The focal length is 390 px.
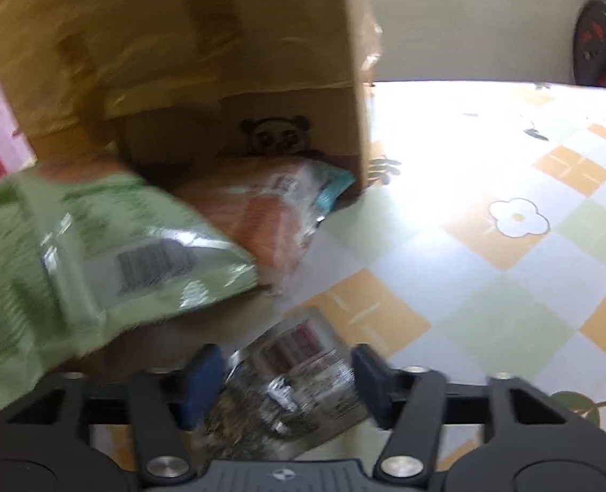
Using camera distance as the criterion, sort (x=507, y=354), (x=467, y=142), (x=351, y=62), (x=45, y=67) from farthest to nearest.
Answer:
(x=467, y=142) > (x=45, y=67) > (x=351, y=62) > (x=507, y=354)

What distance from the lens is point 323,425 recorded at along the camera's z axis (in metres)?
0.157

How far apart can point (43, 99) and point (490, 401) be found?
339 millimetres

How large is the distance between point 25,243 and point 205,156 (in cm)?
15.3

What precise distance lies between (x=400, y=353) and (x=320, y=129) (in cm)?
14.0

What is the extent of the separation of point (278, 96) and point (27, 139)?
0.239 metres

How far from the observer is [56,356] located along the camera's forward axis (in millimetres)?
133

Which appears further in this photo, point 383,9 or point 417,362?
point 383,9

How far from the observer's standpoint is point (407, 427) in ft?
0.223

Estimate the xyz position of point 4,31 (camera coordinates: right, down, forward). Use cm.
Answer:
(-22.9, -16.9, 21.0)

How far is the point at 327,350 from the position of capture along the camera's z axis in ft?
0.590

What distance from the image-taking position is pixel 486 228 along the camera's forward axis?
0.231m

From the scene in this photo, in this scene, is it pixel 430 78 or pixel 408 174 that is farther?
pixel 430 78

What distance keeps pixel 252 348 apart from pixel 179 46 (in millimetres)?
178

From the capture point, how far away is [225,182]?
233 mm

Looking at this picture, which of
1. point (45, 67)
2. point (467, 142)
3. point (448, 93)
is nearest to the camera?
point (45, 67)

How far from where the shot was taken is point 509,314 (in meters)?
0.184

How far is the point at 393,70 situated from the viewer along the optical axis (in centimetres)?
154.3

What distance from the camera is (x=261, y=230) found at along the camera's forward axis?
0.204 metres

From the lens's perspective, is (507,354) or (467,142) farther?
(467,142)

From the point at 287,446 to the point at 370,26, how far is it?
0.271 m

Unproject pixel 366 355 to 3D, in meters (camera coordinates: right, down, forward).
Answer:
(0.019, 0.032, 0.113)

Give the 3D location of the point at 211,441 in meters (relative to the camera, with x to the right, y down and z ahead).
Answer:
(-0.040, 0.086, 0.158)
